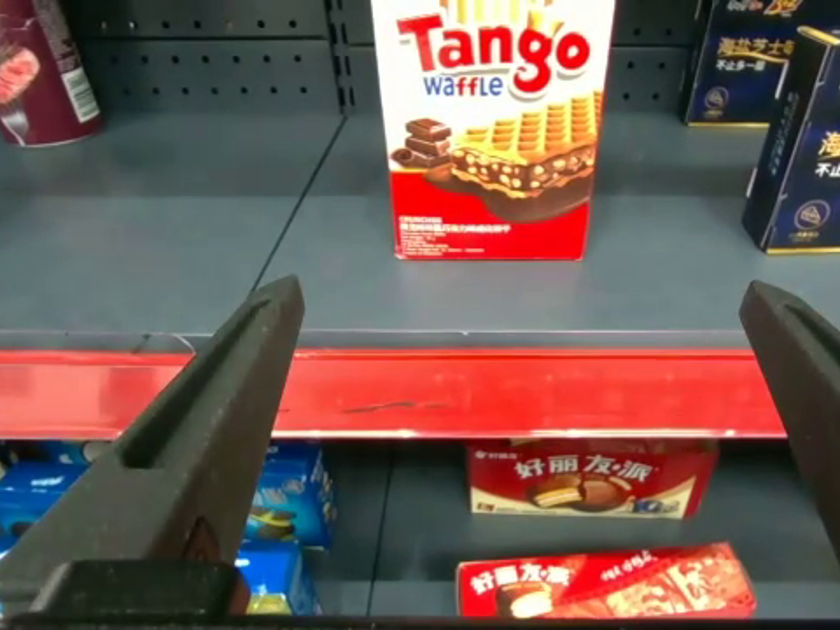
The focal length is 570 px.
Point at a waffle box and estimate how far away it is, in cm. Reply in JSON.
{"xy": [494, 63], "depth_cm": 23.5}
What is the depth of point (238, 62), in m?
0.48
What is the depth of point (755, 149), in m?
0.41
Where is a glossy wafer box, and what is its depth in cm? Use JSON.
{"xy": [552, 478], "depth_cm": 58.6}
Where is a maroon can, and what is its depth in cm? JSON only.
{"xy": [7, 34], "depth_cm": 37.2}
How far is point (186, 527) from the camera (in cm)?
7.0
